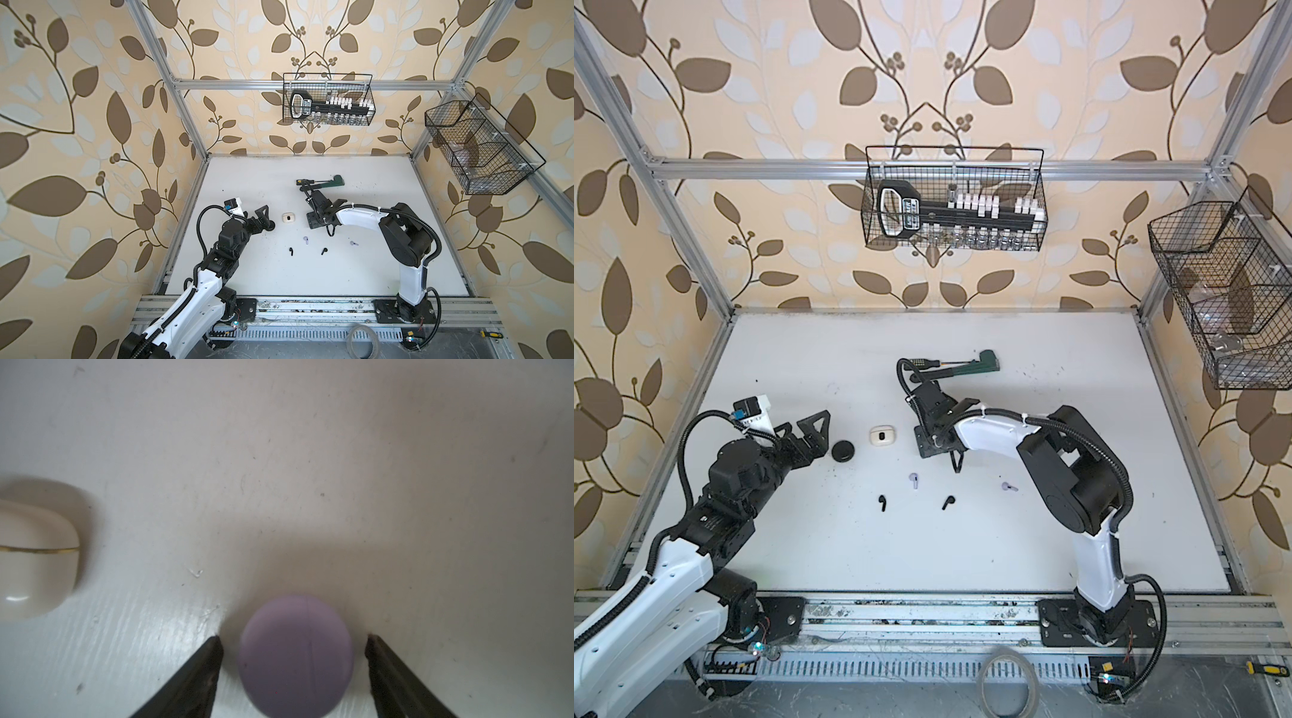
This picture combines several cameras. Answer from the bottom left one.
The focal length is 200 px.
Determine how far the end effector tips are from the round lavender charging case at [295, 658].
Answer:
~15 mm.
